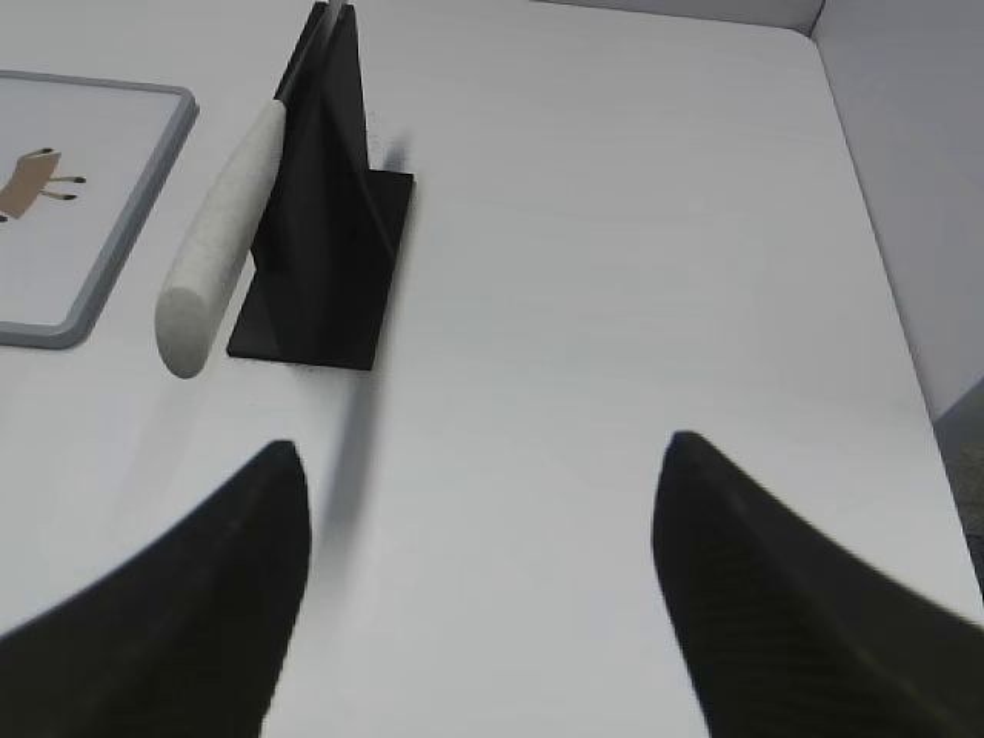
Question: How far are you from the knife located at (228, 231)? Measure from the fingertips. I need it in centimetres.
Answer: Around 19.6 centimeters.

Question: i need the depth for the black stand located at (331, 200)
I need it in centimetres.
Answer: Around 40.2 centimeters.

Question: By how much, and which way, is the black stand located at (331, 200) off to the side of the gripper in centimetres?
Answer: Left 7.8 centimeters.

